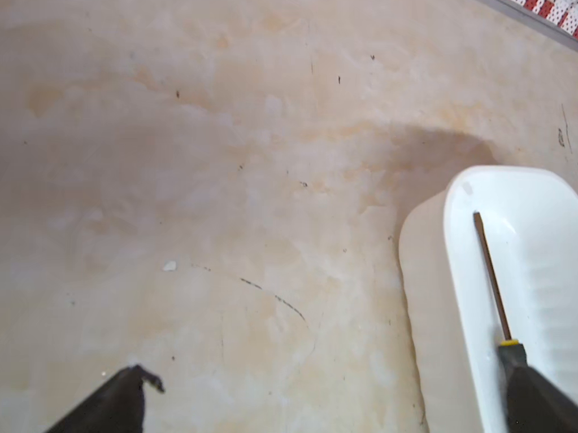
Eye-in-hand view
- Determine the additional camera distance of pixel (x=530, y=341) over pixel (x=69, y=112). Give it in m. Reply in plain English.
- Depth difference is 0.096 metres.
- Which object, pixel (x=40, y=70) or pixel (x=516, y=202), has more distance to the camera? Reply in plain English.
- I think pixel (x=516, y=202).
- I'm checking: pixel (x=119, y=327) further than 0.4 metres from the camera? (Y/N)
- N
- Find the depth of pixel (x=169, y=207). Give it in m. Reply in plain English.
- 0.228 metres from the camera.
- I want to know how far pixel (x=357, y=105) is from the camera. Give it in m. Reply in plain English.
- Pixel (x=357, y=105) sits about 0.299 metres away.
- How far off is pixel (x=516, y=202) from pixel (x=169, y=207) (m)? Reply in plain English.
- Best guess: 0.266 metres.
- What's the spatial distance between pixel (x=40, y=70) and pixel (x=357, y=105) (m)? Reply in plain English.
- Straight line: 0.211 metres.
